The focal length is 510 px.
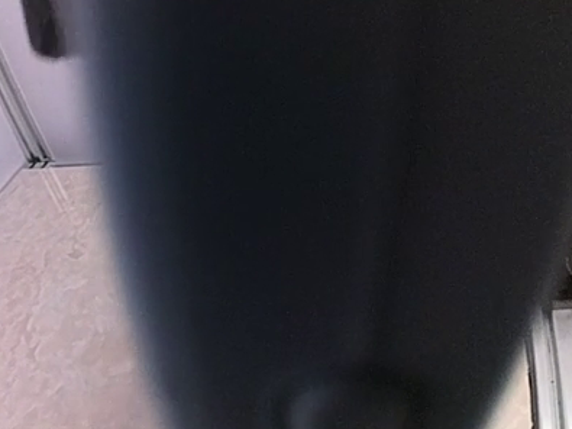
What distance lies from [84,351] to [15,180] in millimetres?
417

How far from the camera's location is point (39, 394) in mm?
412

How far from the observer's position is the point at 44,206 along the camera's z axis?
654 mm

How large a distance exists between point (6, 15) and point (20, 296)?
1.434ft

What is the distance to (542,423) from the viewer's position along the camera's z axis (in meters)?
0.303

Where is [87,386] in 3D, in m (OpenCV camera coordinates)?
(-0.173, 0.154, 0.412)

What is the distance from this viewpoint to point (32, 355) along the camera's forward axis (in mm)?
450

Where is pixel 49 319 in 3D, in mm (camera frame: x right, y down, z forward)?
(-242, 112, 484)

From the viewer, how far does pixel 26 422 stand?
0.389 m

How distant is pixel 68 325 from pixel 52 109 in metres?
0.436

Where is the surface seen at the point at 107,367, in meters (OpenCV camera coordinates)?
(-0.157, 0.138, 0.426)

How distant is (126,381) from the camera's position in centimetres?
41.1

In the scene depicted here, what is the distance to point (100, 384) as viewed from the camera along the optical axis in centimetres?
41.1

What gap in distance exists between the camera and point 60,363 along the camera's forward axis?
437mm

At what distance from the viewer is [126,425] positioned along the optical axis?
376 mm

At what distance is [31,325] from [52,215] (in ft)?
0.639
